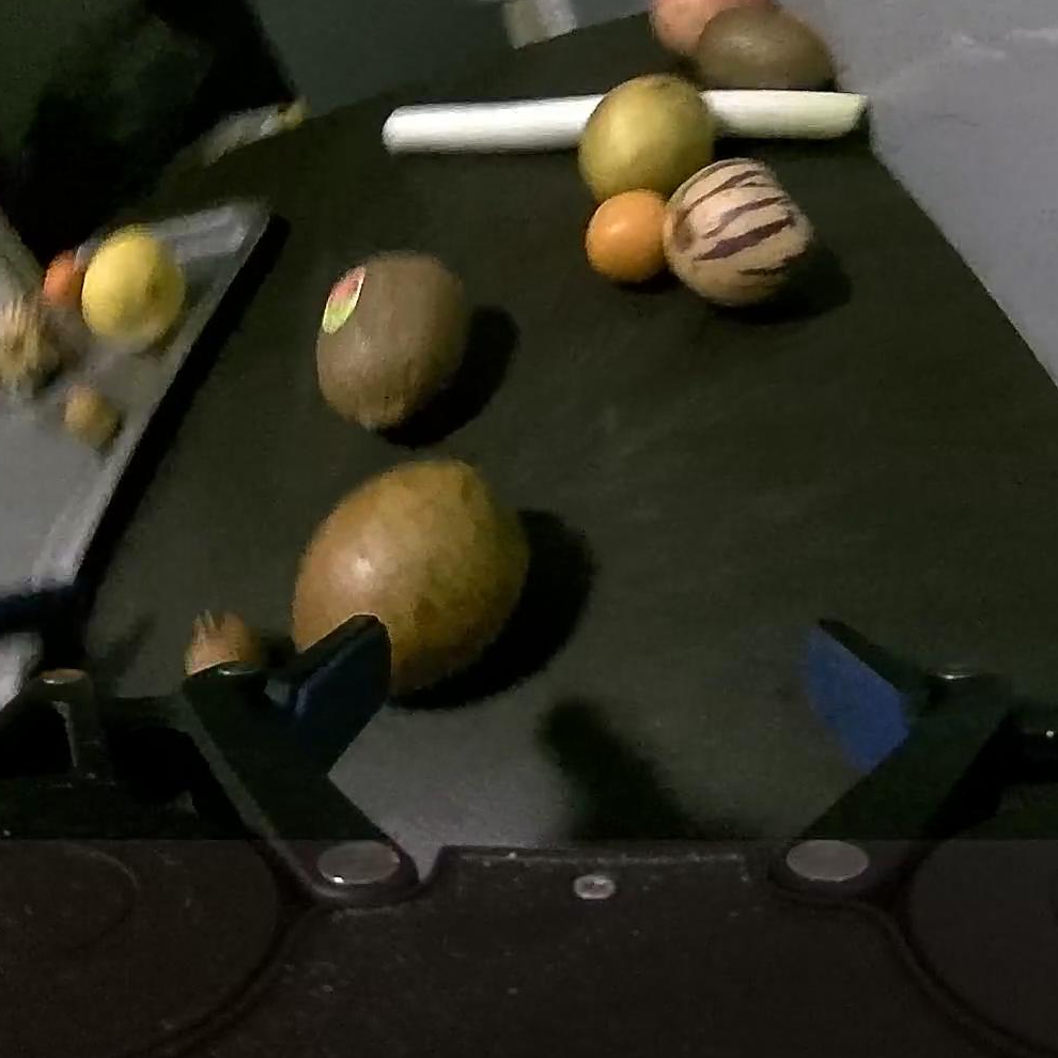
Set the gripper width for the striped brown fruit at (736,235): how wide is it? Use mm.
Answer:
I'd estimate 46mm.
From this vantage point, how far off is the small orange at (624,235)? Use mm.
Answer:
282mm, roughly.
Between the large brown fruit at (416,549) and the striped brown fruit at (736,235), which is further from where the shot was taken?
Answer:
That would be the striped brown fruit.
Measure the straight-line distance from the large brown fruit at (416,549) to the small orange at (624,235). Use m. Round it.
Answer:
About 0.15m, straight-line.
